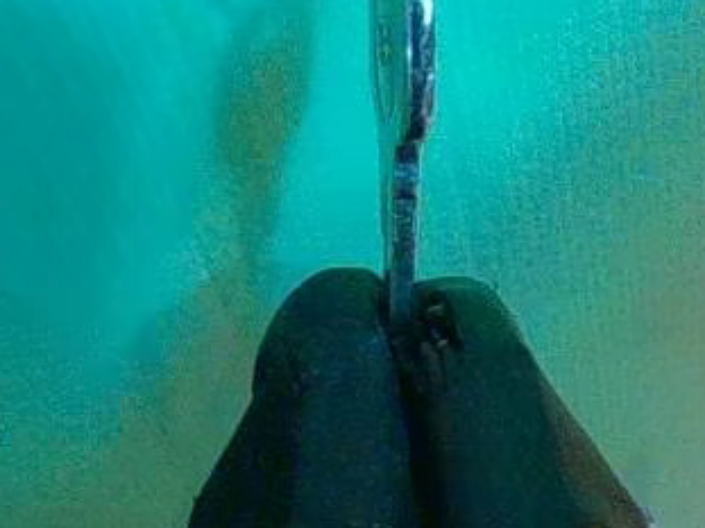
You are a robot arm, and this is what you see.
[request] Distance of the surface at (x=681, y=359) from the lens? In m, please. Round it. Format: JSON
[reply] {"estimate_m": 0.20}
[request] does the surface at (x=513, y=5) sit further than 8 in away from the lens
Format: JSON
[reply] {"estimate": false}
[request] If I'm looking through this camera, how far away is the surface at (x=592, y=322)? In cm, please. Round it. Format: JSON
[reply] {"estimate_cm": 17}
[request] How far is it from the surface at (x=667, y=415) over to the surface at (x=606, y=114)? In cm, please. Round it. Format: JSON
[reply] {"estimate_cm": 9}
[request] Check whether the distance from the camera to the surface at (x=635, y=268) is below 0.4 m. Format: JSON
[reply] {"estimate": true}
